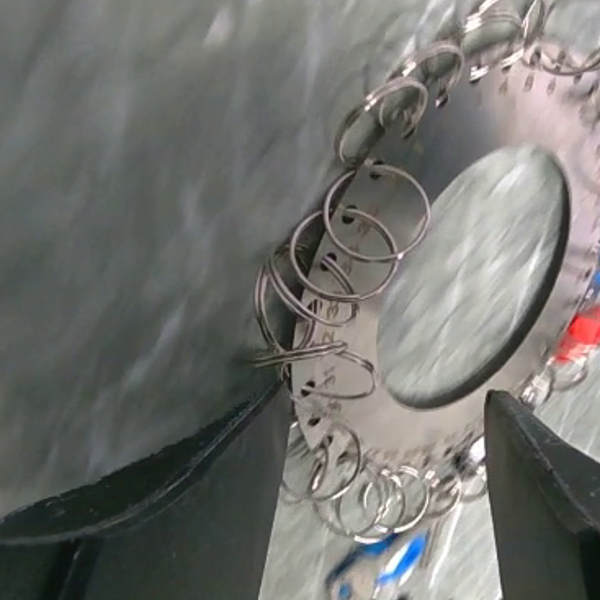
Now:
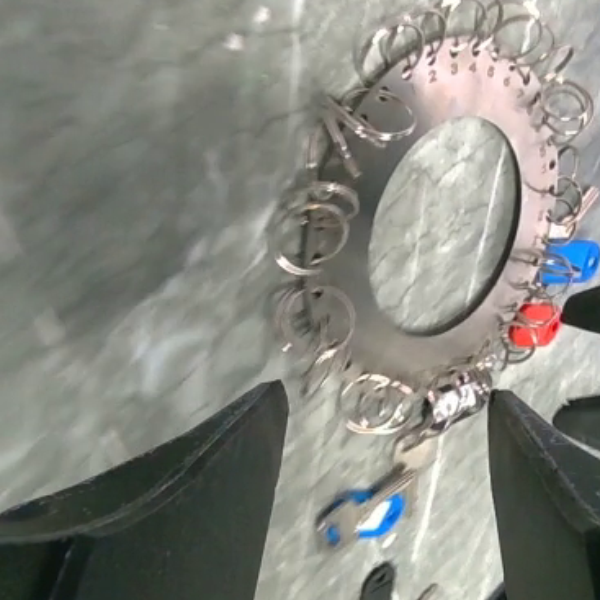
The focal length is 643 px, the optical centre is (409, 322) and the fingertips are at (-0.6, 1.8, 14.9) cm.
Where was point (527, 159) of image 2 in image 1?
[579, 165]
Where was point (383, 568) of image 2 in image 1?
out of view
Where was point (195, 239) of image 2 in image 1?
[168, 310]
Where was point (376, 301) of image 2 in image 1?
[408, 340]
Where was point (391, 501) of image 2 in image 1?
[411, 543]
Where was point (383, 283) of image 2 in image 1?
[417, 318]
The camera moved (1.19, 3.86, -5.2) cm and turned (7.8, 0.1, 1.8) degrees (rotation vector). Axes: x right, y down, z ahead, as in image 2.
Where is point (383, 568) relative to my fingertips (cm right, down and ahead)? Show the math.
Same point in image 1: out of view, so can't triangulate
Depth by eye ~ 30.5 cm
Right of the camera = (x - centre x) * depth / focal length = (383 - 409) * 30.5 / 643 = -1.2 cm
Down from the camera = (y - centre y) * depth / focal length = (568 - 322) * 30.5 / 643 = 11.7 cm
Offset = (right, down, depth) - fingertips = (-1.2, 11.7, 30.5) - (-0.6, 1.8, 14.9) = (-0.6, 9.9, 15.6) cm
Between the fingers? no
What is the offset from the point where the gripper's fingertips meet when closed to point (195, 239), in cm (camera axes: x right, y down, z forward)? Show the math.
Same point in image 1: (168, 310)
Lens distortion: small
Without the rotation = (168, 310) rotated by (-7.8, -0.1, -1.8) degrees = (166, 406)
Disparity in y = 406 - 239 = 167 px
Pixels from centre = 406 - 322 = 84 px
Depth = (focal length * move down - pixels from centre * move ahead) / disparity = (643 * 3.86 - 84 * (-5.2)) / 167 = (2481.98 - (-436.8)) / 167 = 2918.78 / 167 = 17.5 cm
Right of the camera = (x - centre x) * depth / focal length = (195 - 409) * 17.5 / 643 = -5.8 cm
Down from the camera = (y - centre y) * depth / focal length = (239 - 322) * 17.5 / 643 = -2.3 cm
Offset = (right, down, depth) - fingertips = (-5.8, -2.3, 17.5) - (-0.6, 1.8, 14.9) = (-5.2, -4.1, 2.6) cm
Between the fingers? no
